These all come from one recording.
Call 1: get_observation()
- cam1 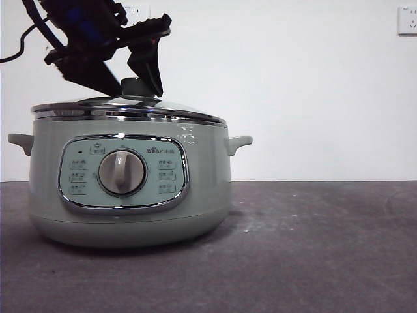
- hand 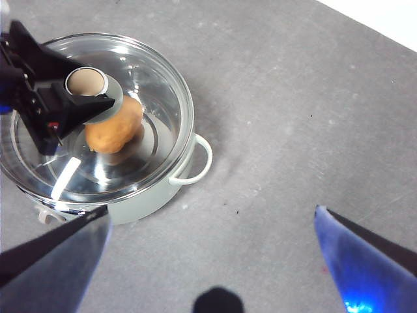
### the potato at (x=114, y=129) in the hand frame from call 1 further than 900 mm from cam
No.

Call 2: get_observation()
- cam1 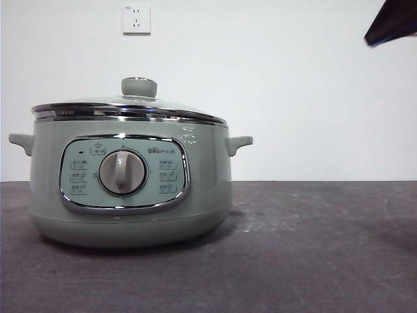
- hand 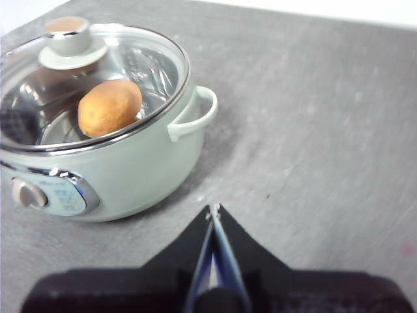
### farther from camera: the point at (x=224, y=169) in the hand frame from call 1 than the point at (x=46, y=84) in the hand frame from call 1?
Yes.

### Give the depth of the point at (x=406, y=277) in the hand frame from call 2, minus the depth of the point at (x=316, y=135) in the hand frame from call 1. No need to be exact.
-247 mm.

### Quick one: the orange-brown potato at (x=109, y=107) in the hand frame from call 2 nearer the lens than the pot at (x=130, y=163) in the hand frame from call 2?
No.

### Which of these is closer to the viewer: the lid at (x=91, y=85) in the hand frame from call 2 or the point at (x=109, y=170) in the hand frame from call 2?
The point at (x=109, y=170) in the hand frame from call 2.

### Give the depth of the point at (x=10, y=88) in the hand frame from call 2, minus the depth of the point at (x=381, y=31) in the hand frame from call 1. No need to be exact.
-306 mm.

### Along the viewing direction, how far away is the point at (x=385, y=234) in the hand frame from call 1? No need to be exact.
487 mm.

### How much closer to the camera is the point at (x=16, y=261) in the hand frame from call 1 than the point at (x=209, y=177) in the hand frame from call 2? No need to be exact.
320 mm.

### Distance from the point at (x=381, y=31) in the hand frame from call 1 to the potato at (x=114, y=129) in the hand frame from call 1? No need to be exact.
619 mm.

